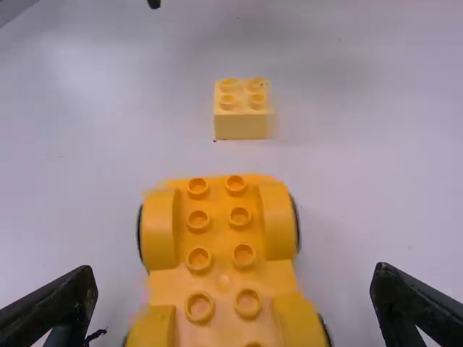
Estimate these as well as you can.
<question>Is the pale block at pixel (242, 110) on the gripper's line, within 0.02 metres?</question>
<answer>no</answer>
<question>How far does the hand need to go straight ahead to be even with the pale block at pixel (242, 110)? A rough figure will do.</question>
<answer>9 centimetres</answer>
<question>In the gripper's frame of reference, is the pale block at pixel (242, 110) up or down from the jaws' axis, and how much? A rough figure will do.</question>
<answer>4 centimetres up</answer>
